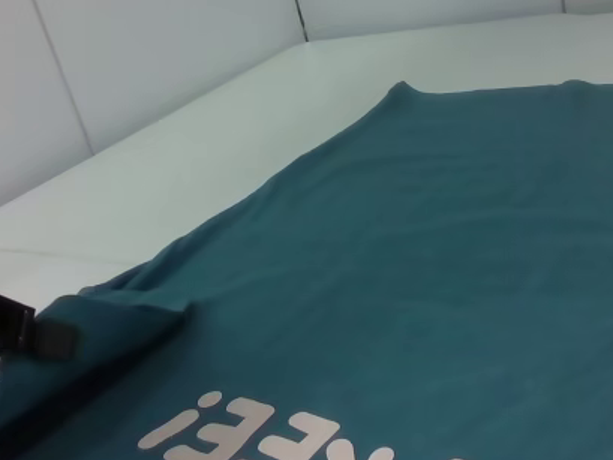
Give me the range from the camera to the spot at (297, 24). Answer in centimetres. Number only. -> 127.4
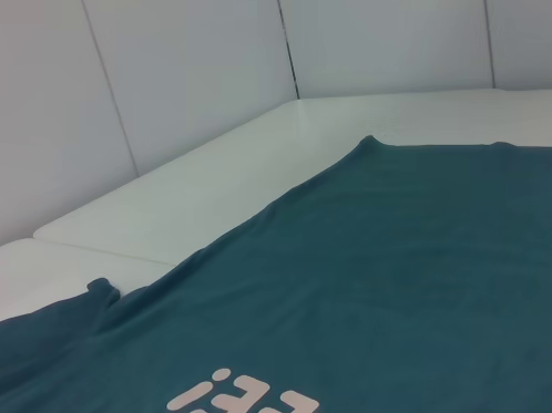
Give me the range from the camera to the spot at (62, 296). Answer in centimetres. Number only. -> 69.1
